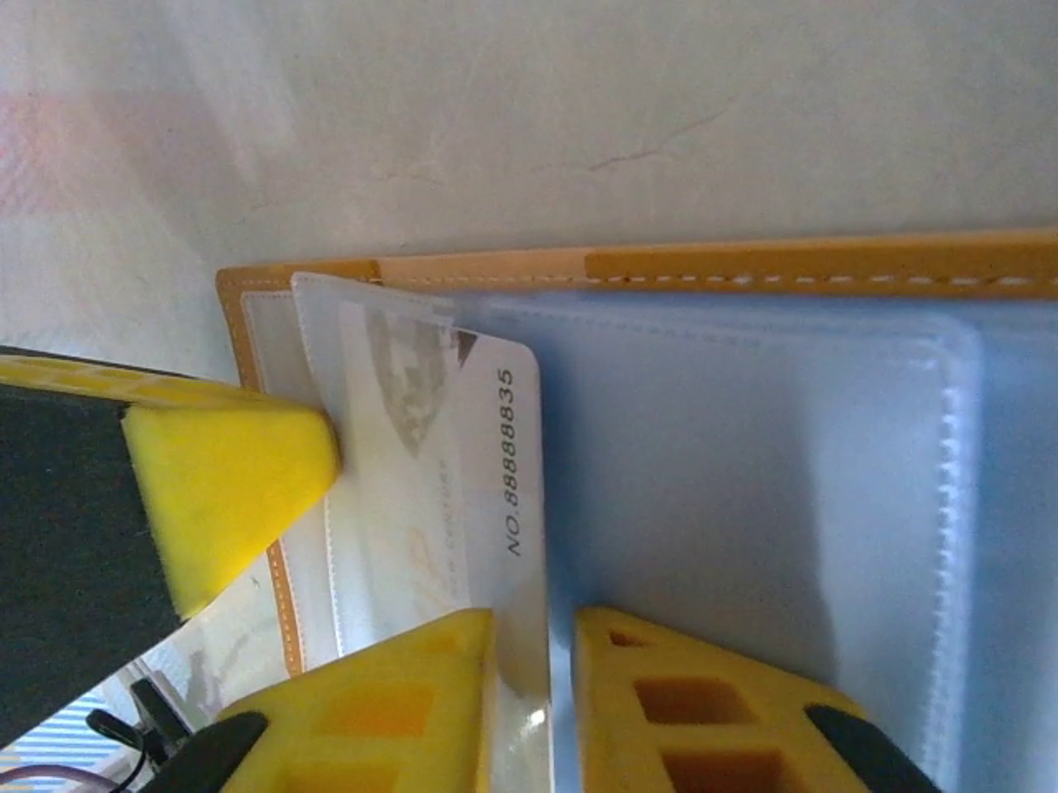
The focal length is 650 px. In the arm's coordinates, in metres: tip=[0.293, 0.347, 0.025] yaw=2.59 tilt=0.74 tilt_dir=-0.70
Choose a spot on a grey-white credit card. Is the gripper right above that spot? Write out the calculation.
Grey-white credit card: pixel (478, 478)
Going straight down, the gripper lands at: (531, 643)
Error right in the image ≈ -0.009 m
Error up in the image ≈ 0.023 m
Image right, in the arm's axes = (cos(yaw), sin(yaw)) = (cos(2.59), sin(2.59)) = (-0.852, 0.524)
Image up, in the arm's axes = (-sin(yaw), cos(yaw)) = (-0.524, -0.852)
Move = error right · image right + error up · image up = -0.009 · (-0.852, 0.524) + 0.023 · (-0.524, -0.852) = (-0.004, -0.024) m
New position = tip + move = (0.293, 0.347) + (-0.004, -0.024) = (0.289, 0.323) m
Distance to move = √((-0.004)² + (-0.024)²) = 0.024 m
Lined up (within 0.02 m)? 0.024 ≥ 0.02, so no
